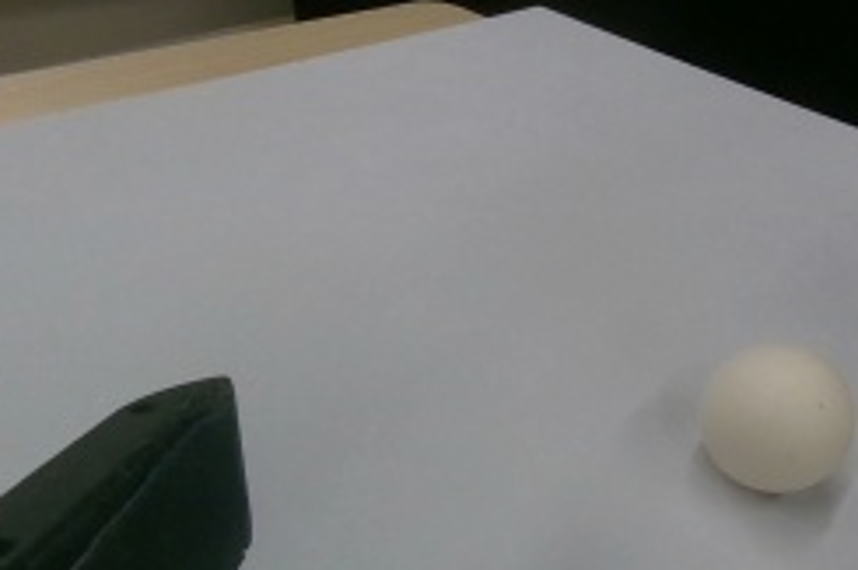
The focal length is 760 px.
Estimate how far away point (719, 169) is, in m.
0.364
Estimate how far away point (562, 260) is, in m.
0.289
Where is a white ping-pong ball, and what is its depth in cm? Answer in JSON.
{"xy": [775, 403], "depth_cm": 18.9}
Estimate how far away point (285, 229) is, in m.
0.281
